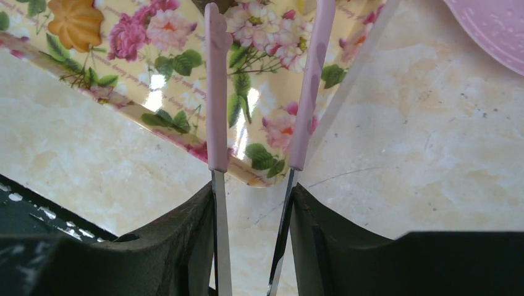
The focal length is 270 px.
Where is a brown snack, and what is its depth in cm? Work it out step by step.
Position in the image: (75, 24)
Opposite edges: (47, 26), (100, 26)
Size in pixels = 100 - 47 = 53 px
Physical size ≈ 3.9 cm
Depth = focal length × physical size / size in pixels = 270 × 3.9 / 53 = 19.9 cm
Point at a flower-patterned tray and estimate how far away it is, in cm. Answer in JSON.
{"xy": [141, 73], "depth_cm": 20.6}
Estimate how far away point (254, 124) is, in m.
0.202
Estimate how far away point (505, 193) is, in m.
0.192
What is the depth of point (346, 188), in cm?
20.3
